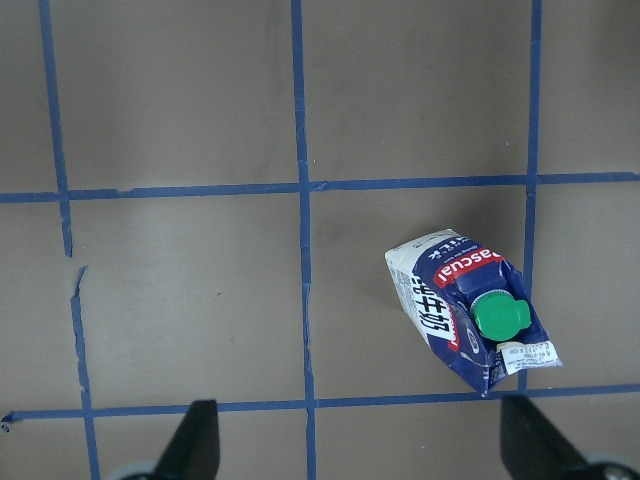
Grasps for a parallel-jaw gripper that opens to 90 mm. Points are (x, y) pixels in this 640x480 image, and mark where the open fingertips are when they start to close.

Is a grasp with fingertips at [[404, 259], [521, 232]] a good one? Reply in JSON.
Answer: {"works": false, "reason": "slips"}

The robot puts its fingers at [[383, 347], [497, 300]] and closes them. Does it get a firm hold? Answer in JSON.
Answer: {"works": false, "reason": "finger_hits_object"}

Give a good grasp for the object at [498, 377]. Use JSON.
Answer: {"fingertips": [[440, 369], [561, 334]]}

